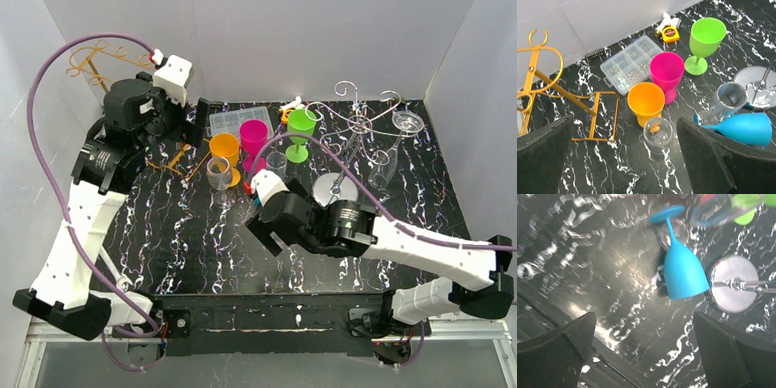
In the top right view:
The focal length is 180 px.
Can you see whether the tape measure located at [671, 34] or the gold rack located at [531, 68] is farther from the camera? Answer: the tape measure
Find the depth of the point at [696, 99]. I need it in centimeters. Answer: 57.0 cm
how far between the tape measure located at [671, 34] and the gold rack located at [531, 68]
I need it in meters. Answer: 0.514 m
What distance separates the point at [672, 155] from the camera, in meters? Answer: 0.511 m
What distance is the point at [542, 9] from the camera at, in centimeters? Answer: 44.6 cm
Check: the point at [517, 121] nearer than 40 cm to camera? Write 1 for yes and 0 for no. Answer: 0
